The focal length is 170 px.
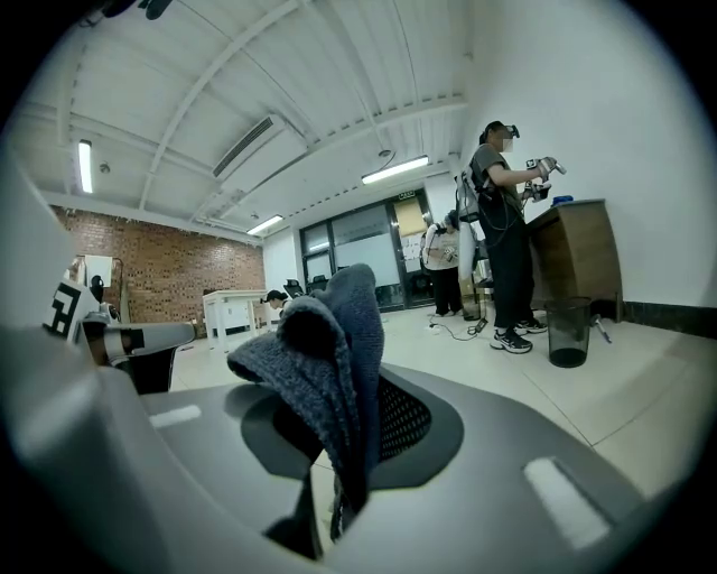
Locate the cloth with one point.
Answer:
(326, 360)

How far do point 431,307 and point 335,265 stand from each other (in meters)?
2.500

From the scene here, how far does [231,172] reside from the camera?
2019mm

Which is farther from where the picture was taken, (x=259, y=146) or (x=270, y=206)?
(x=270, y=206)

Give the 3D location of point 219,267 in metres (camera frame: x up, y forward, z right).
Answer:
(0.359, 3.482, -3.474)

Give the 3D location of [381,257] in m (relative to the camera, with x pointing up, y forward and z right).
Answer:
(0.561, 3.804, 0.496)

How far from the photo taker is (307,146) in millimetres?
2264

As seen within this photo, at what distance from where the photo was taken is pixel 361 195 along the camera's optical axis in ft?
12.235

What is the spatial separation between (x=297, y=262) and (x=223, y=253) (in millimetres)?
1984

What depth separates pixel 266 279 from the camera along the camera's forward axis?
4767 millimetres

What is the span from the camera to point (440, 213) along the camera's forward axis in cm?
307.9

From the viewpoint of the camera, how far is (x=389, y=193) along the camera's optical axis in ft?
11.989

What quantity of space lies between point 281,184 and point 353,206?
180.8cm

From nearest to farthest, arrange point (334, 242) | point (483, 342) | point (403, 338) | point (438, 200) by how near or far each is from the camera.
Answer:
1. point (483, 342)
2. point (403, 338)
3. point (438, 200)
4. point (334, 242)

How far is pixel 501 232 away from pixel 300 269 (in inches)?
173.53

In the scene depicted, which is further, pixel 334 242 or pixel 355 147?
pixel 334 242

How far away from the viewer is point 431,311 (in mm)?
2681

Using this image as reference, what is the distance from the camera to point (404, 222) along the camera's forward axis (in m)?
3.596
